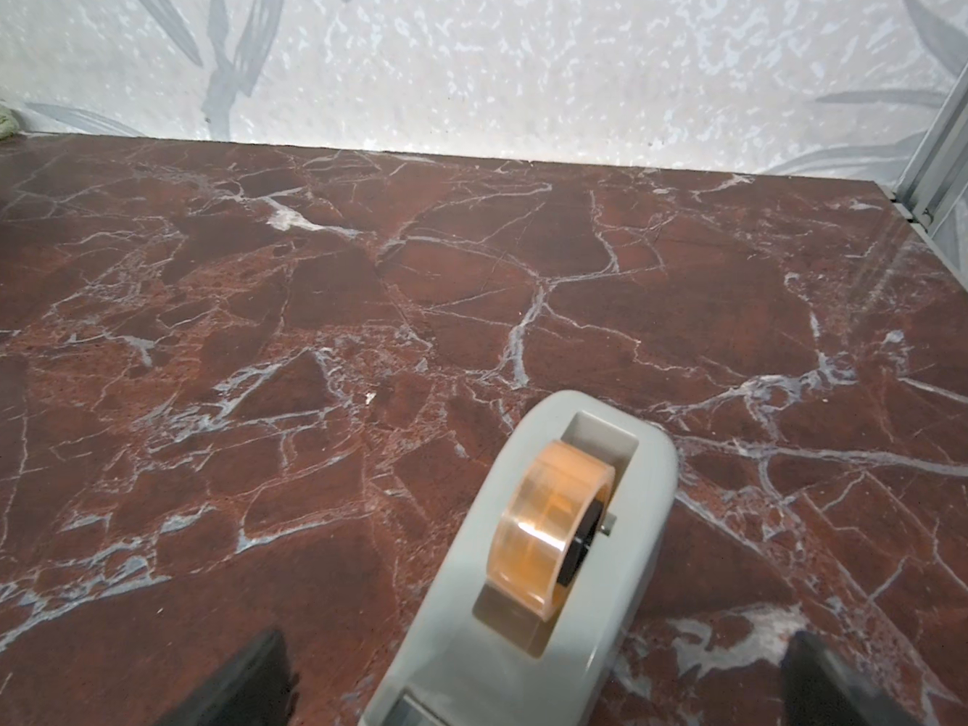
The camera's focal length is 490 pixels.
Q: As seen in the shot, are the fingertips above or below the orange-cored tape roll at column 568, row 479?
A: Below
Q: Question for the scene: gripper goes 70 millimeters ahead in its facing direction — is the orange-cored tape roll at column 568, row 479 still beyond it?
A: No
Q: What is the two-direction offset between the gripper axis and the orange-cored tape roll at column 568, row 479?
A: Right 10 millimeters / up 3 millimeters
